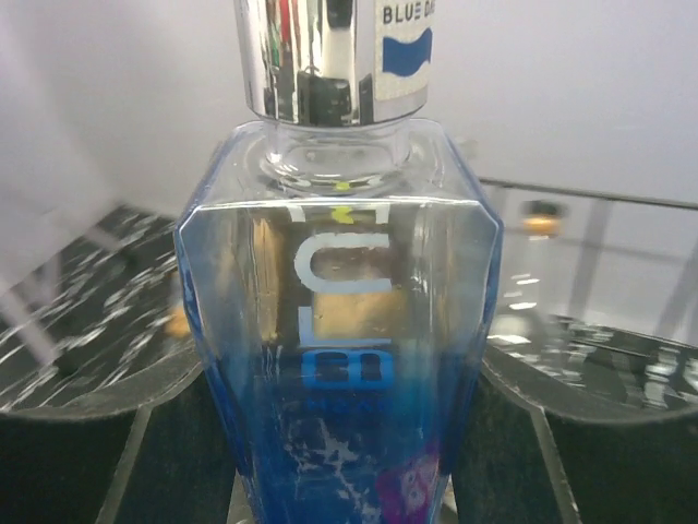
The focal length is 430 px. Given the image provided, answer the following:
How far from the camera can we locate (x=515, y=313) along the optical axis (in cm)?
36.2

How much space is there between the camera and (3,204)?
29.29 inches

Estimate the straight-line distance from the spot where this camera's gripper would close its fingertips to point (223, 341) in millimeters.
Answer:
71

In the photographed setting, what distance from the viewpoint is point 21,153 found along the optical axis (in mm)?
754

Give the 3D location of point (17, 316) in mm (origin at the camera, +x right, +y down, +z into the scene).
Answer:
(-423, 63, 539)

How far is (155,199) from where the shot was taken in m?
0.81

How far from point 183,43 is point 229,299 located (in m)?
0.58

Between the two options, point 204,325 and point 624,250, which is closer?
point 204,325

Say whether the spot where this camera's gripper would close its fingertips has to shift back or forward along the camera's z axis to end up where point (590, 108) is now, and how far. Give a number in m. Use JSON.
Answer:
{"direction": "forward", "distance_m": 0.225}

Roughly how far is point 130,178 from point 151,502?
0.86 metres

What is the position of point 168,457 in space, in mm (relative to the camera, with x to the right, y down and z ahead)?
(-31, 33, 73)

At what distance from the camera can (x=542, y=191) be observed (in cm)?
44.5

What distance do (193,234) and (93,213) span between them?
969 millimetres

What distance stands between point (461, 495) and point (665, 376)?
46.3cm

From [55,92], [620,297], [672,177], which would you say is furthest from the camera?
[55,92]

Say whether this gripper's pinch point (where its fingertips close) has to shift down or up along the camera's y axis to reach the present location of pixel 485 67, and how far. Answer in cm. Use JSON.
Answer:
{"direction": "up", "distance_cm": 20.4}

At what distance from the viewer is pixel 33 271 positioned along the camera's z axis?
2.538ft

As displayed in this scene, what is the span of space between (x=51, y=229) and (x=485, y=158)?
0.82 metres

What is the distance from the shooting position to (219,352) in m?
0.08

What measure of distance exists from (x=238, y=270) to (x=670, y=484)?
0.07m

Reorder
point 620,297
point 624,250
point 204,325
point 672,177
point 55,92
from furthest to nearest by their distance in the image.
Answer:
point 55,92 → point 620,297 → point 624,250 → point 672,177 → point 204,325

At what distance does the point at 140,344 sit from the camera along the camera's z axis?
601 millimetres

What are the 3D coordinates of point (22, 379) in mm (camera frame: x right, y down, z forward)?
(-455, 157, 588)

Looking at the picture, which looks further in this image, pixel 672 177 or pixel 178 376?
pixel 672 177

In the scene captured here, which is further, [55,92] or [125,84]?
[55,92]

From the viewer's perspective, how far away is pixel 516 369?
0.09 meters

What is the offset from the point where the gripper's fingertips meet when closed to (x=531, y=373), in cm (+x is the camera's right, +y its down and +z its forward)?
(4.1, 0.3, -5.8)
